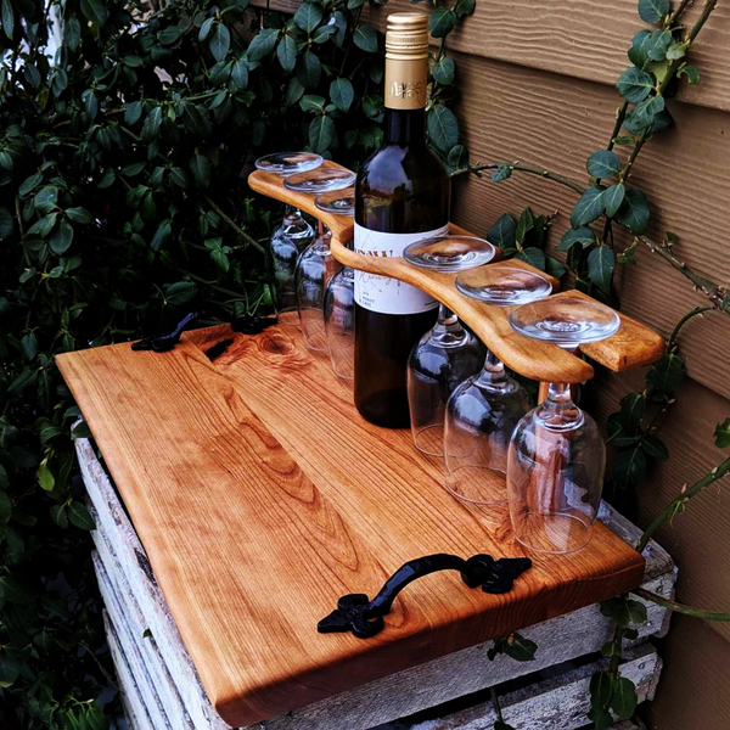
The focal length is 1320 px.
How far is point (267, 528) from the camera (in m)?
0.923
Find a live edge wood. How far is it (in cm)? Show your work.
Pixel: (482, 314)
Edges: (248, 183), (650, 361)
Apparent size = sqrt((650 - 248)^2 + (361 - 183)^2) = 440 px
Physical size ≈ 27.6 cm
Distance = focal length * physical size / apparent size = 1320 * 27.6 / 440 = 82.8 cm
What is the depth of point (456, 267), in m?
0.926
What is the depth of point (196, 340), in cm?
121.7
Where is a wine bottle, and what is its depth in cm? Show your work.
Pixel: (394, 225)
Edges: (380, 422), (413, 13)
Apparent size = sqrt((413 - 380)^2 + (422 - 13)^2) = 410 px
Physical size ≈ 29.7 cm
Distance = focal length * physical size / apparent size = 1320 * 29.7 / 410 = 95.6 cm
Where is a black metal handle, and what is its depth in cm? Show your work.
Pixel: (414, 570)
Edges: (316, 625), (528, 557)
Apparent size = sqrt((528 - 316)^2 + (625 - 557)^2) = 223 px
Physical size ≈ 14.1 cm
Distance = focal length * physical size / apparent size = 1320 * 14.1 / 223 = 83.5 cm
